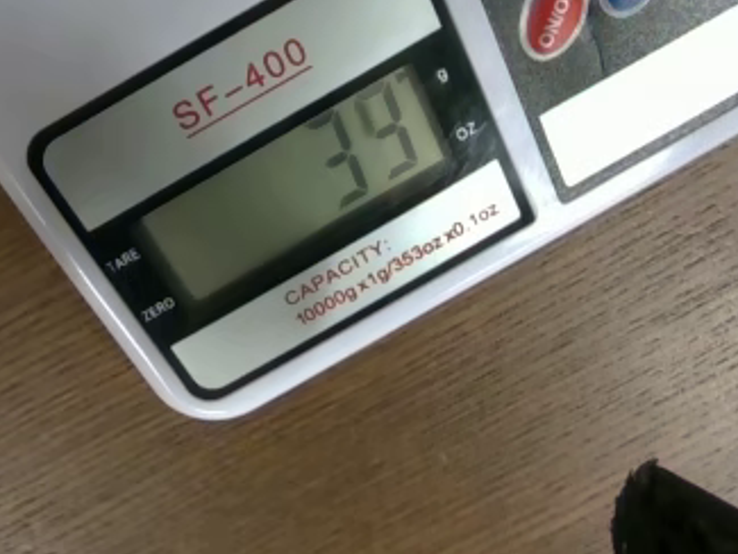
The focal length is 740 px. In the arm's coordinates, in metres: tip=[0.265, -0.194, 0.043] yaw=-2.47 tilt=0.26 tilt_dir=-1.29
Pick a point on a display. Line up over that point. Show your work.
Display: pixel (364, 148)
Where the gripper would land: (256, 384)
Offset right in the picture ~ 0.018 m
Offset up in the picture ~ 0.042 m
Picture right, in the arm's axes = (cos(yaw), sin(yaw)) = (cos(-2.47), sin(-2.47)) = (-0.783, -0.622)
Picture up, in the arm's axes = (-sin(yaw), cos(yaw)) = (0.622, -0.783)
Move = offset right * picture right + offset up * picture up = 0.018 * (-0.783, -0.622) + 0.042 * (0.622, -0.783) = (0.012, -0.044) m
New position = tip + move = (0.265, -0.194) + (0.012, -0.044) = (0.277, -0.238) m
Distance to move = sqrt(0.012**2 + (-0.044)**2) = 0.046 m
Lined up to begin with (within 0.02 m)? 0.046 >= 0.02, so no
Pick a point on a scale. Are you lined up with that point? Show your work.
Scale: pixel (319, 55)
Where the gripper would land: (256, 384)
Offset right in the picture ~ 0.009 m
Offset up in the picture ~ 0.057 m
Picture right, in the arm's axes = (cos(yaw), sin(yaw)) = (cos(-2.47), sin(-2.47)) = (-0.783, -0.622)
Picture up, in the arm's axes = (-sin(yaw), cos(yaw)) = (0.622, -0.783)
Move = offset right * picture right + offset up * picture up = 0.009 * (-0.783, -0.622) + 0.057 * (0.622, -0.783) = (0.028, -0.050) m
New position = tip + move = (0.265, -0.194) + (0.028, -0.050) = (0.293, -0.244) m
Distance to move = sqrt(0.028**2 + (-0.050)**2) = 0.057 m
Lined up (within 0.02 m)? 0.057 >= 0.02, so no
